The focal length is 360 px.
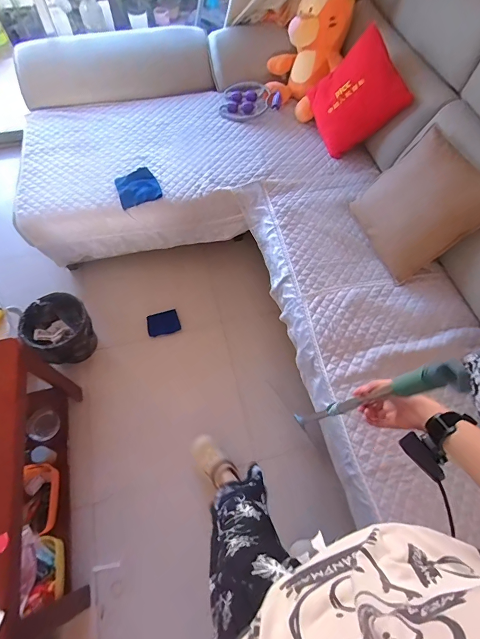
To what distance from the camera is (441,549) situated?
0.401 metres

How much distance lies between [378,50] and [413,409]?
1.510m

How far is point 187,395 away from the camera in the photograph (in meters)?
1.501

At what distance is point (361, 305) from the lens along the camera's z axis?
3.919ft

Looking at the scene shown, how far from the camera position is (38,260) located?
6.888 ft

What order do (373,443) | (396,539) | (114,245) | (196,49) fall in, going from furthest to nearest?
1. (196,49)
2. (114,245)
3. (373,443)
4. (396,539)

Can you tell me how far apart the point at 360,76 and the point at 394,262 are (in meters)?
0.758

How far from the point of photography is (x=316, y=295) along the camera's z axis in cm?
122.1

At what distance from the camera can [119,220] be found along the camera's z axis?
1419 mm

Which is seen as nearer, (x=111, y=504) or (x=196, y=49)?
(x=111, y=504)

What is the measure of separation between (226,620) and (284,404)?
0.912 meters

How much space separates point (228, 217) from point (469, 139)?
88.9 centimetres

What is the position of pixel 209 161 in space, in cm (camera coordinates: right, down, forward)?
(-13.4, -69.2, 155.6)

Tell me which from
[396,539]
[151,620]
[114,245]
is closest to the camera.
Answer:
[396,539]

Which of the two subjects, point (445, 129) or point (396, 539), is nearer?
point (396, 539)

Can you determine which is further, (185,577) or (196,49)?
(196,49)

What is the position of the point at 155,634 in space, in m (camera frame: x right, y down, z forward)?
(-0.271, 1.014, 1.141)

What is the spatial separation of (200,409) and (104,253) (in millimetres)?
798

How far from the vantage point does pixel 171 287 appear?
164.4 centimetres

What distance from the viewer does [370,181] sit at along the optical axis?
150.6 cm

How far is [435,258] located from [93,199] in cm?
134.0

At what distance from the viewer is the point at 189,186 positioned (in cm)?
148.2

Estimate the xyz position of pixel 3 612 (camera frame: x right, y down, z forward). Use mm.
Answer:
(-490, 607, 735)
